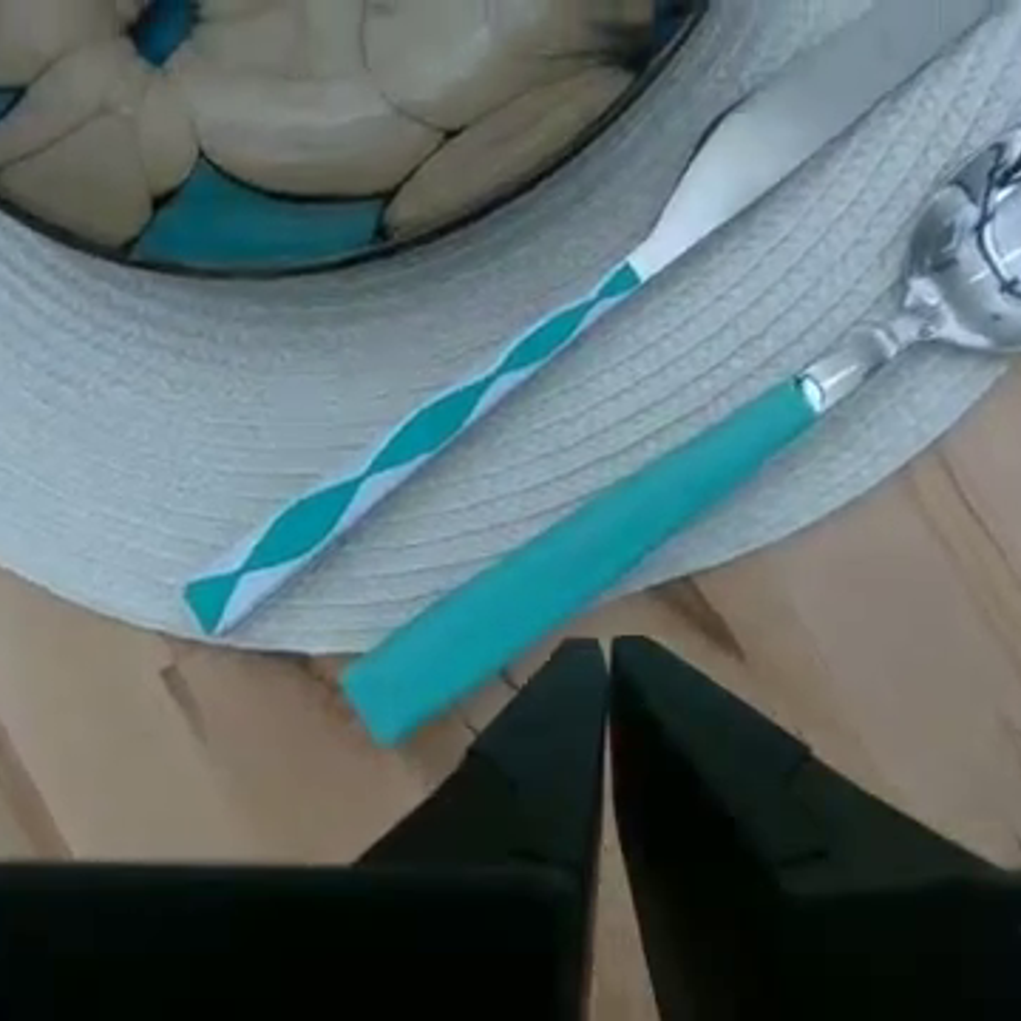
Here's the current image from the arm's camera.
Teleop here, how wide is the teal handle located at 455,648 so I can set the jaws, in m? Maybe 0.016 m.
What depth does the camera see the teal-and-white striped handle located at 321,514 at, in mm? The teal-and-white striped handle located at 321,514 sits about 192 mm away.
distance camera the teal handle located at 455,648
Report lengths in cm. Its depth is about 18.7 cm.
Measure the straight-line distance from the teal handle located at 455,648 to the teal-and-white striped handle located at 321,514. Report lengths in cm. Just about 3.9 cm.
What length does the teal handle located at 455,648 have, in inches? Looks like 4.3 in.
